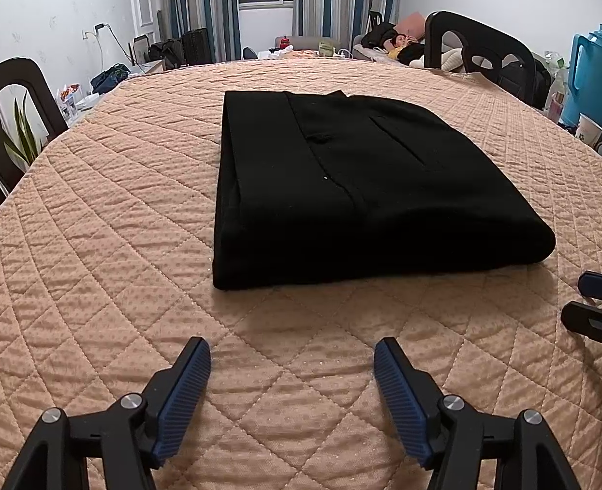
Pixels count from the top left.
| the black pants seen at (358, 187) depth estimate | 14 cm. |
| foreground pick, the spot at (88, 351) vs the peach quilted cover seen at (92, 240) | The spot at (88, 351). |
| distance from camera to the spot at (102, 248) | 15 cm. |
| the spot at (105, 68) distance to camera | 175 cm. |
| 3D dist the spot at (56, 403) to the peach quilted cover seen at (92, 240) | 11 cm. |
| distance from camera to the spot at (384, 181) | 15 cm. |
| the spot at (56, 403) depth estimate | 9 cm. |
